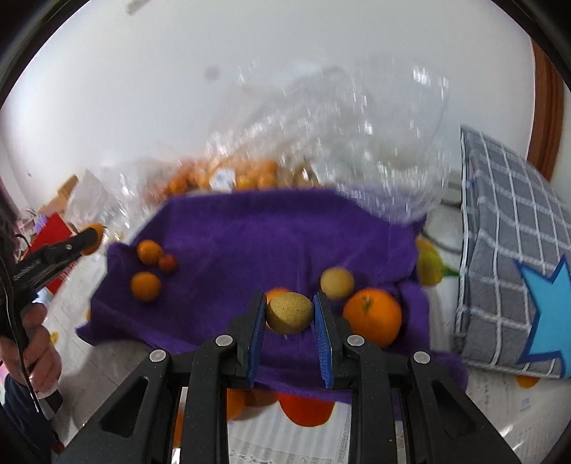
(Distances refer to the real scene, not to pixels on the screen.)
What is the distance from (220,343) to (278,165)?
11.98 inches

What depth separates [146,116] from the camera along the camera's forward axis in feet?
1.262

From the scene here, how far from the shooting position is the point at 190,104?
35.8 cm

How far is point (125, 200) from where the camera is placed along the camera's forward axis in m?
0.341

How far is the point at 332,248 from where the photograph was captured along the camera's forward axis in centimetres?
21.8

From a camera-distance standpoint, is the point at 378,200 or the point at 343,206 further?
the point at 343,206

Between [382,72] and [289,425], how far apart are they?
450 mm

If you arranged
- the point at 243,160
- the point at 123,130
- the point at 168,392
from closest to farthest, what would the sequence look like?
the point at 168,392, the point at 243,160, the point at 123,130

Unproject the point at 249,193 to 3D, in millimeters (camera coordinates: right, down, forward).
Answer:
(-50, -63, 274)

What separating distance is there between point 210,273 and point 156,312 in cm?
7.4

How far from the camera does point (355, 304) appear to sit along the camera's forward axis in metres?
0.133

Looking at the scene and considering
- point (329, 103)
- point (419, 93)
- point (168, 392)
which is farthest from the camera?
point (329, 103)

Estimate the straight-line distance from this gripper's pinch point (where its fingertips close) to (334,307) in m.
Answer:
0.051

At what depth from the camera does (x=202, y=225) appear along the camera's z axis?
0.956ft

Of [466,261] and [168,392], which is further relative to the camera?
[466,261]

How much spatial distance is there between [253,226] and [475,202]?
267mm

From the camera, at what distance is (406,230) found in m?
0.178

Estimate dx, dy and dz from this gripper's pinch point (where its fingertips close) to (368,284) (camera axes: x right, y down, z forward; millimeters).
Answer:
(65, -1, 46)

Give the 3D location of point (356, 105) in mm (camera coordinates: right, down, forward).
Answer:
(87, -179, 237)

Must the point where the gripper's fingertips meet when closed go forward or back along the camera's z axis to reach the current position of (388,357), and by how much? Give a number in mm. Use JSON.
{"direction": "back", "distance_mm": 58}

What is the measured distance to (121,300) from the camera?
0.200 metres

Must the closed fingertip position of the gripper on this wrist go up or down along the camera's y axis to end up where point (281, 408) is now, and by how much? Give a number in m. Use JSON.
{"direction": "down", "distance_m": 0.079}

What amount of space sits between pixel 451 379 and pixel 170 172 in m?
0.479

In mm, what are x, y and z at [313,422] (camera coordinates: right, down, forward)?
(16, 120, 110)

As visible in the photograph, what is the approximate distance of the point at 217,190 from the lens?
1.171 feet

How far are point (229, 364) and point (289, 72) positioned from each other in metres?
0.398
